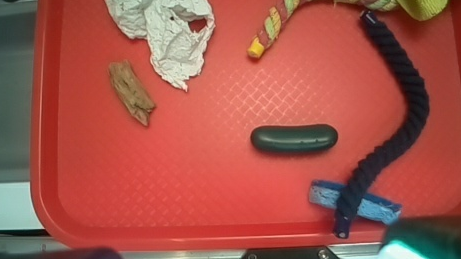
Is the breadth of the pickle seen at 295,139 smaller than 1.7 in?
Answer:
yes
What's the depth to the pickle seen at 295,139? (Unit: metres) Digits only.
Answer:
0.282
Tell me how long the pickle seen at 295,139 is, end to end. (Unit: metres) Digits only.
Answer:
0.074
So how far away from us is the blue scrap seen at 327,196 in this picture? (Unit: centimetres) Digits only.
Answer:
27.8
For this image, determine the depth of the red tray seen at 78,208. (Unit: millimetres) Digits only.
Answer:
290
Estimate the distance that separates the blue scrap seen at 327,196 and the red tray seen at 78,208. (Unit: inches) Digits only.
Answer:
8.7
